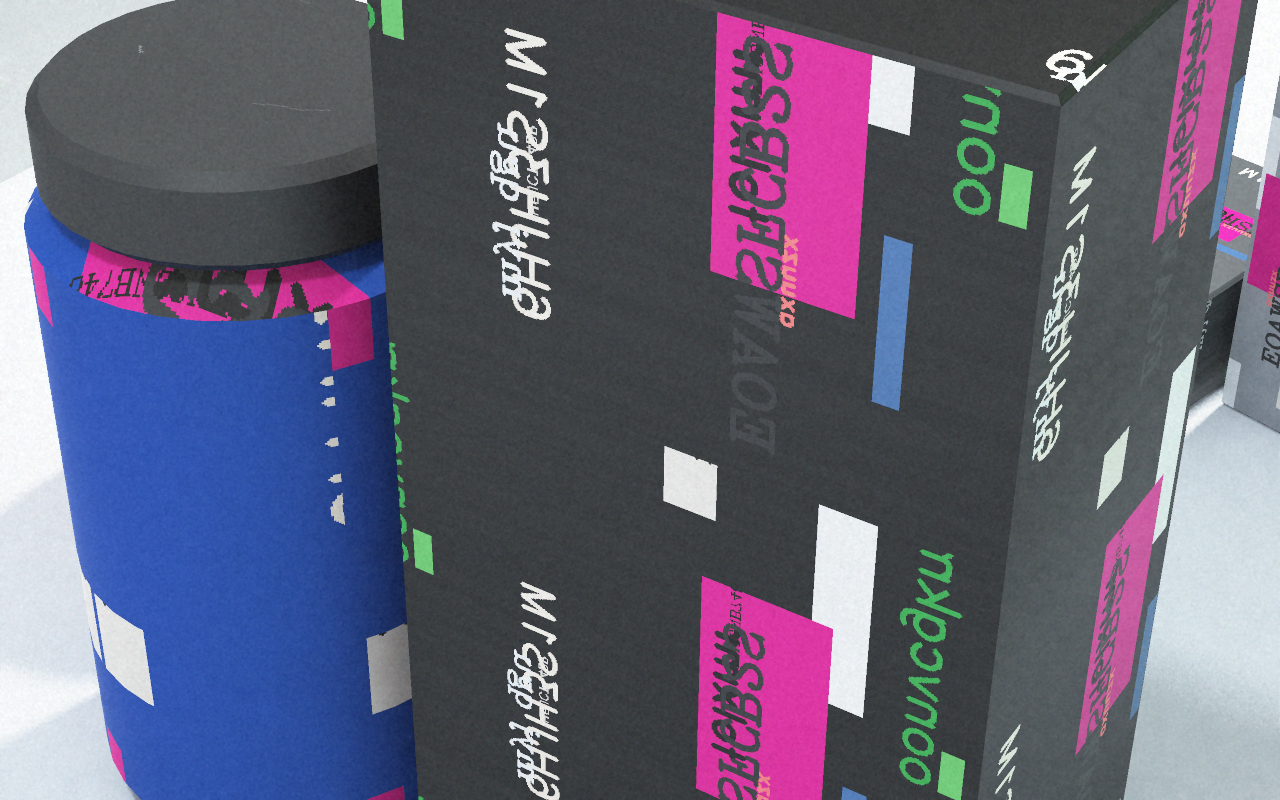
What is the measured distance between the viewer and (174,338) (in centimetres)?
31.2

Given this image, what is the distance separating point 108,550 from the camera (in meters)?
0.342

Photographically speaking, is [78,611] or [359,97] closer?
[359,97]

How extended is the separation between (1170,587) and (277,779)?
0.560 ft

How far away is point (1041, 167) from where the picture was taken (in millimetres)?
232

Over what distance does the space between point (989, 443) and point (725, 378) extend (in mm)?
33

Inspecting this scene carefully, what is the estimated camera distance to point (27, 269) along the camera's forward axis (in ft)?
1.702

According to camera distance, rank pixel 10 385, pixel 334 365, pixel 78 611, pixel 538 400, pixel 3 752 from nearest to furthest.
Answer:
pixel 538 400, pixel 334 365, pixel 3 752, pixel 78 611, pixel 10 385

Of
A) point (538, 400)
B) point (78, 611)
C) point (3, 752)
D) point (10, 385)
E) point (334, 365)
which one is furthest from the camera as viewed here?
point (10, 385)

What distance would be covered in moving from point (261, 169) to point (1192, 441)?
0.762ft

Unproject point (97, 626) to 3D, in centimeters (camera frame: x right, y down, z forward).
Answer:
(-8.4, 3.5, 35.9)

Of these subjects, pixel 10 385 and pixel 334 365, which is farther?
pixel 10 385

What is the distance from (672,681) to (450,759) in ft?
0.162

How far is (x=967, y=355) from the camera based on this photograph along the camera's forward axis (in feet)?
0.814

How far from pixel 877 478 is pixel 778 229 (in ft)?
0.103

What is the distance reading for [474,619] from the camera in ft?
1.038

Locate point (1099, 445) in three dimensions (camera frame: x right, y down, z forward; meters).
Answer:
(0.054, 0.005, 0.276)

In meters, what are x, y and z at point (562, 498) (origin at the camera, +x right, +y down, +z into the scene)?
(-0.010, 0.012, 0.295)

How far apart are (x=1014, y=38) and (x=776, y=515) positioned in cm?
6.6

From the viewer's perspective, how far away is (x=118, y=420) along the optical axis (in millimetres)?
324

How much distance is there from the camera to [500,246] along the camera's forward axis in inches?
11.00

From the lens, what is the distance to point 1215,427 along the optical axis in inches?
18.54

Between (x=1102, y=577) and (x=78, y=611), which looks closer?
(x=1102, y=577)
